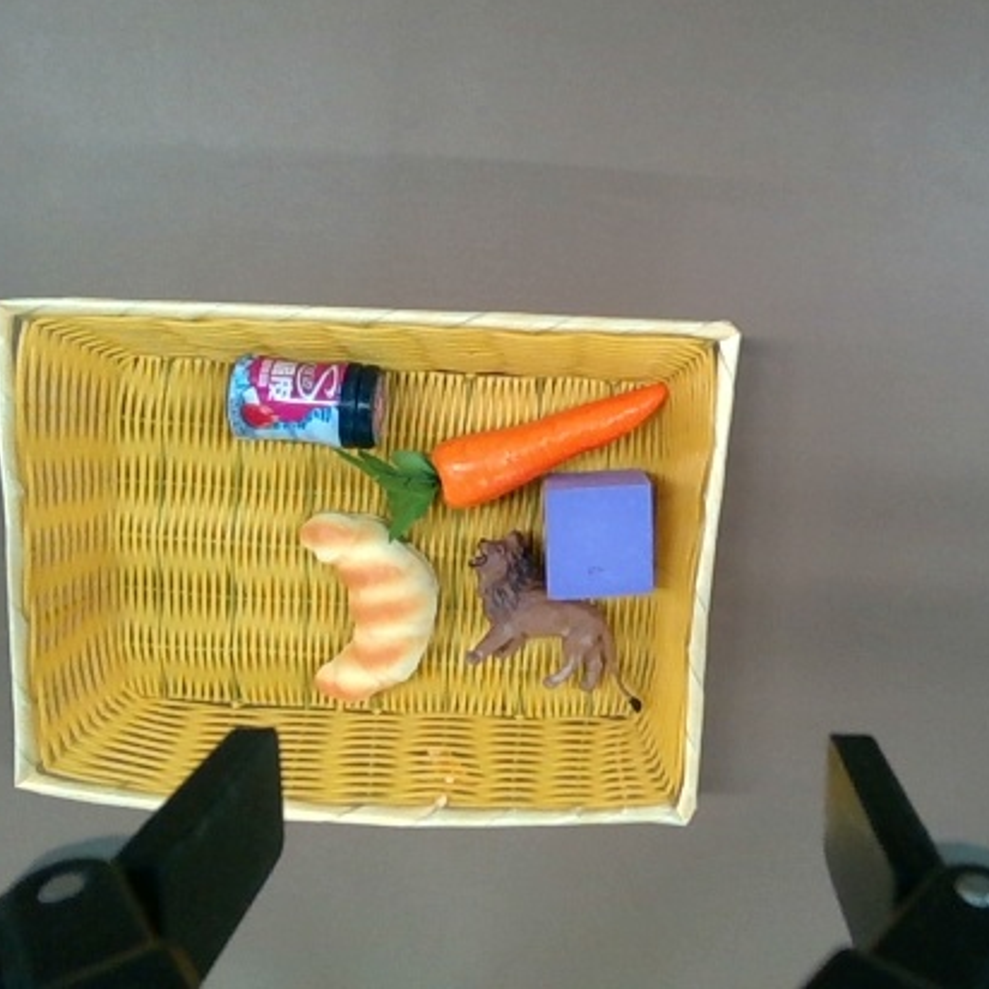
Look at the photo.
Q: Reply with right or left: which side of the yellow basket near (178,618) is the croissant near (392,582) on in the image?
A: Right
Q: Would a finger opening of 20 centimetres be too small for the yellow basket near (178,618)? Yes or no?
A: Yes
